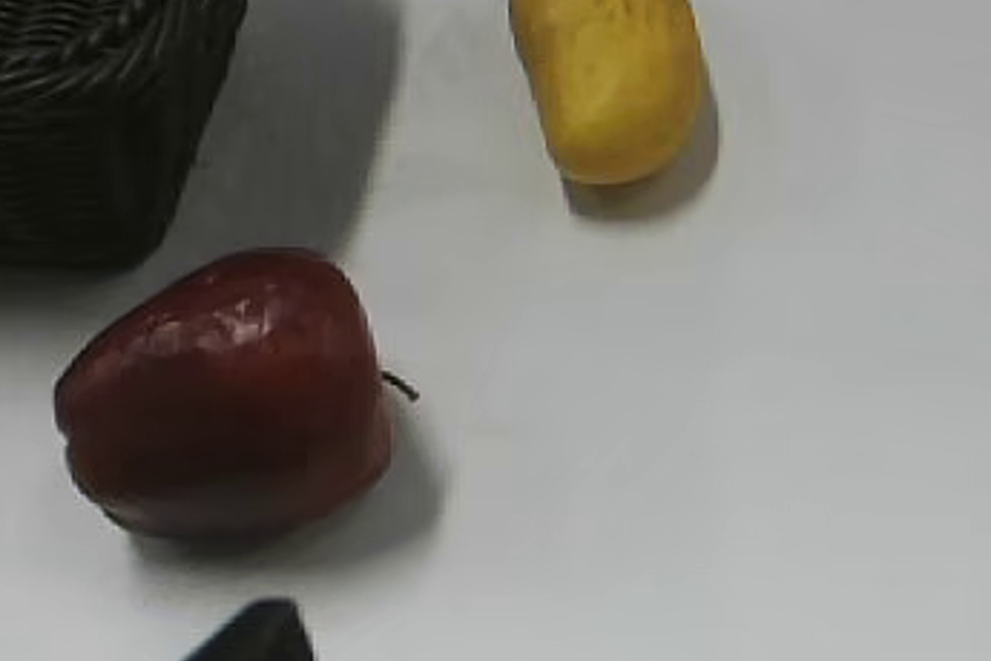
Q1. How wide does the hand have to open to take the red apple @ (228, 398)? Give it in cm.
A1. 8.1 cm

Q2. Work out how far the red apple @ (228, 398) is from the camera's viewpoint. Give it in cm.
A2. 33.4 cm

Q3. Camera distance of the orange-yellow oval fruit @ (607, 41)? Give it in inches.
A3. 17.4 in

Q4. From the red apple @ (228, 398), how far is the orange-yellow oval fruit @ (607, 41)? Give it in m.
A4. 0.176 m

